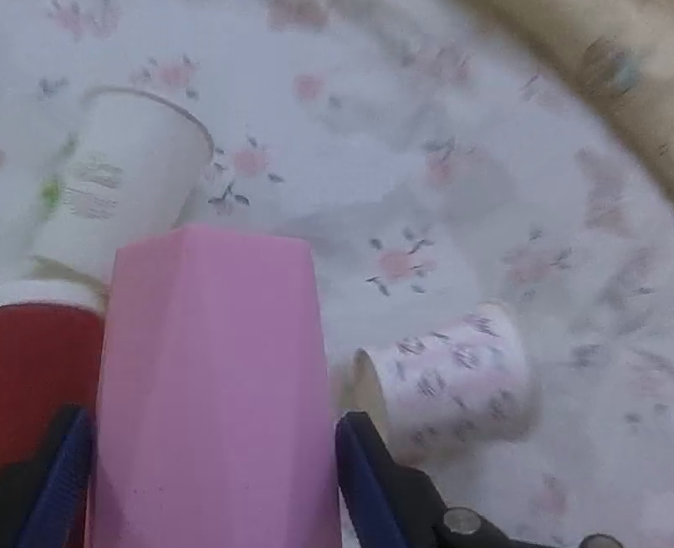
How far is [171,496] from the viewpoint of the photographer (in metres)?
0.093

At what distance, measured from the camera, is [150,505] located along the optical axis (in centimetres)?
9.2

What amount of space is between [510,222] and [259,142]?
0.528 ft

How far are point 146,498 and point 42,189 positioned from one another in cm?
20.2

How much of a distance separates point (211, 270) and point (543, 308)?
23.8 centimetres

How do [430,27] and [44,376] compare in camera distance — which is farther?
[430,27]

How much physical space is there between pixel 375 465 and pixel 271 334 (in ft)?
0.131

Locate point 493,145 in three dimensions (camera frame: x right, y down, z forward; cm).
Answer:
(10.7, -8.4, 32.7)

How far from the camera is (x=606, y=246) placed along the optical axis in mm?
326

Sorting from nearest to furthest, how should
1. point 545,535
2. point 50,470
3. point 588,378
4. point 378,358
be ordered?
1. point 50,470
2. point 378,358
3. point 545,535
4. point 588,378

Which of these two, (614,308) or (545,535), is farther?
(614,308)

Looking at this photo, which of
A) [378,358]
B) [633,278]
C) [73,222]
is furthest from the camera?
[633,278]

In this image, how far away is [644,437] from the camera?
0.945 feet

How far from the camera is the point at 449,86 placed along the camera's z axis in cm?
33.3

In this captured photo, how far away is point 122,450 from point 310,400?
0.043 meters

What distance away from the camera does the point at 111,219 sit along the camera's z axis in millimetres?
189

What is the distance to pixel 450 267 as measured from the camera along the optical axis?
295 mm

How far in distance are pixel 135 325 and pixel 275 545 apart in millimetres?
63

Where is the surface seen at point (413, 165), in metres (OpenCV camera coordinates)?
(0.048, -0.066, 0.309)

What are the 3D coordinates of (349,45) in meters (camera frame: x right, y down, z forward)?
(0.015, -0.154, 0.327)

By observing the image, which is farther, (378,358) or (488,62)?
(488,62)

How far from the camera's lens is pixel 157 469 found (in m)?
0.096

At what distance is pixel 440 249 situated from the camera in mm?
297
